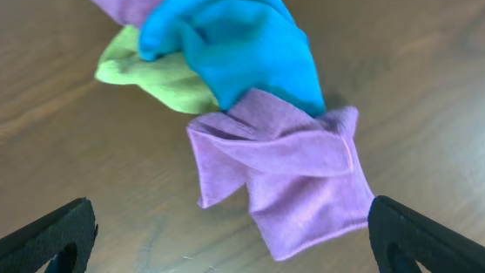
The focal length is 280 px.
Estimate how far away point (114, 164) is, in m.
0.336
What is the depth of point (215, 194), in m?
0.316
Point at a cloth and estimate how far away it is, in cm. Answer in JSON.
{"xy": [277, 151], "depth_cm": 27.2}
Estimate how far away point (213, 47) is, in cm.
29.4
